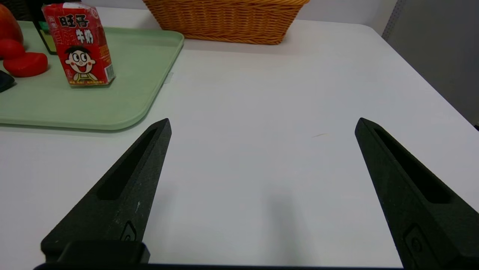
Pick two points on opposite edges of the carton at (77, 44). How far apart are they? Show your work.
Physical span ≈ 5.8 cm
Opposite edges: (57, 52), (105, 35)
Apparent span = sqrt((105 - 57)^2 + (52 - 35)^2) = 51 px
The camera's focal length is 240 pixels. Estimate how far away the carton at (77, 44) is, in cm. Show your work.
Depth = focal length * physical span / apparent span = 240 * 5.8 / 51 = 27.3 cm
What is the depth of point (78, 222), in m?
0.064
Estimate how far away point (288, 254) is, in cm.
17.7
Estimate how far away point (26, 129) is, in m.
0.255
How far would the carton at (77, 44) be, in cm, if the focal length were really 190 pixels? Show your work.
Depth = focal length * physical span / apparent span = 190 * 5.8 / 51 = 21.6 cm
